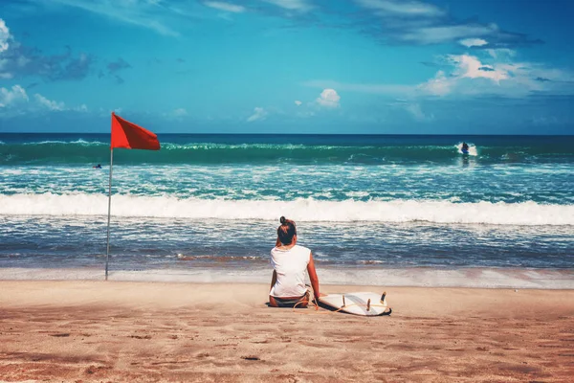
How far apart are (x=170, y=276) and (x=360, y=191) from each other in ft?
43.2

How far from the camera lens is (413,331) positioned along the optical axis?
5141 mm

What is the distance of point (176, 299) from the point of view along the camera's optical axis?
6.43 metres

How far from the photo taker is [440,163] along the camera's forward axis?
1355 inches

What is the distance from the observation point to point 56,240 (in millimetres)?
10508

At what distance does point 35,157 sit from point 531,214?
3244 centimetres

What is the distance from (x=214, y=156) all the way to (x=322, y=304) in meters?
33.3

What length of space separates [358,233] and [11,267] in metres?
7.02

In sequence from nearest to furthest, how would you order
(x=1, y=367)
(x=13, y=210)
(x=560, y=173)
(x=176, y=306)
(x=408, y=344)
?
(x=1, y=367), (x=408, y=344), (x=176, y=306), (x=13, y=210), (x=560, y=173)

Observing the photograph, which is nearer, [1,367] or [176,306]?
[1,367]

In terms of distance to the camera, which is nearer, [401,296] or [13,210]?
[401,296]

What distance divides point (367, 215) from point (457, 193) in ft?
22.7

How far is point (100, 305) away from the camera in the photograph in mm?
6043

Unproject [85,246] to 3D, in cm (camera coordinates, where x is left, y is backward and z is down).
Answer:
(398, -1005, 109)

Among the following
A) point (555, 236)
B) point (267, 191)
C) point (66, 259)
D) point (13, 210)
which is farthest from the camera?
point (267, 191)

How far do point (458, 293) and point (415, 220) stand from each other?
22.2 feet

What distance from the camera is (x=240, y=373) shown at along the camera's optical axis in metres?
3.95

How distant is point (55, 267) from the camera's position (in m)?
8.37

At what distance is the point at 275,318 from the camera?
5477 millimetres

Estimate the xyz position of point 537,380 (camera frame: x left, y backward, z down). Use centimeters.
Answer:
(-191, -389, 145)

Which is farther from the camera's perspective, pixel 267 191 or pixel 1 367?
pixel 267 191

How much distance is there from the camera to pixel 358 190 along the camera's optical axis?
804 inches

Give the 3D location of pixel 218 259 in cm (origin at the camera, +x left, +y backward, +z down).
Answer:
(122, -908, 120)
